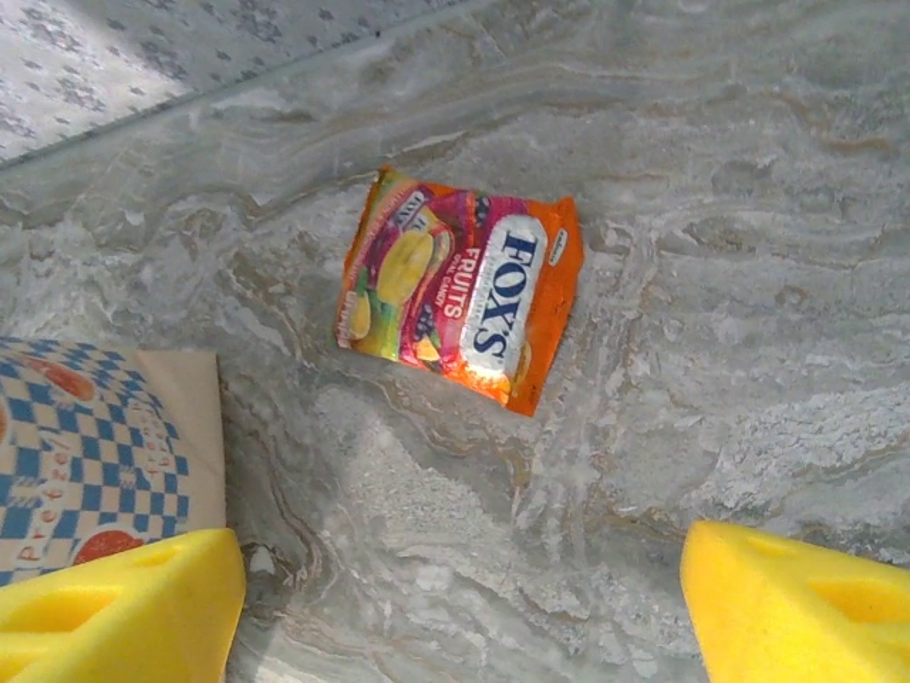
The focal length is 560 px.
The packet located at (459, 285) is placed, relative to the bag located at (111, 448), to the right in this shot.
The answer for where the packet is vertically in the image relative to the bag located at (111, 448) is up.
